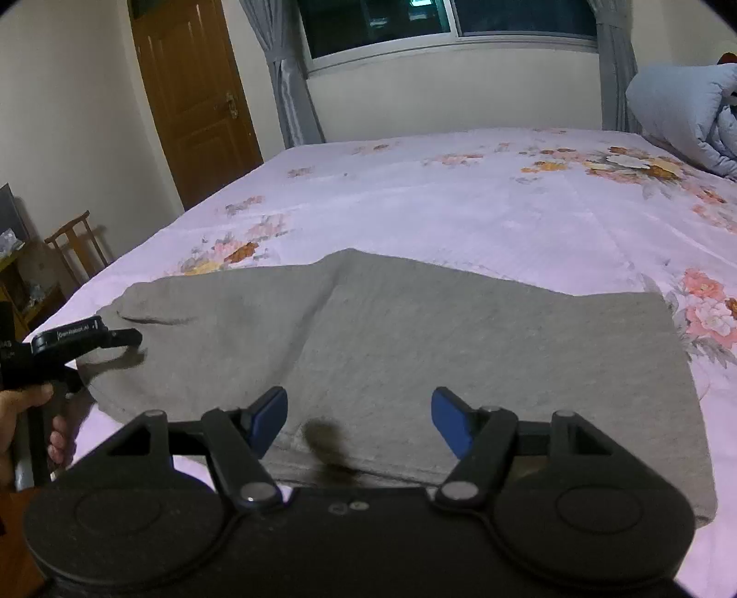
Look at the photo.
depth from camera for the spot at pixel 361,99
A rough figure will do. Reply in plain English. Somewhere near 5 feet.
Camera-wise, the spot at pixel 275,96 or the spot at pixel 435,144, which is closer? Reply in plain English. Looks like the spot at pixel 435,144.
How far back from the spot at pixel 575,189 is the spot at pixel 361,25 along the optical axis? A rough figure will do. Reply in plain English. I'd say 3 feet.
what depth is the spot at pixel 201,310 at
A rough figure will do. Reply in plain English. Maybe 1 foot.
Need depth of the spot at pixel 317,100 from the camera. A rough figure will do. Reply in plain English. Somewhere near 5 feet.
Please estimate how far the spot at pixel 361,25 lies from the spot at pixel 435,144. A rough figure will do. Reply in plain English. They're about 4 feet apart.
I'd like to know the distance between the spot at pixel 317,100 and the spot at pixel 575,189. A rough figure will do. Reply in plain English. They're about 5 feet apart.
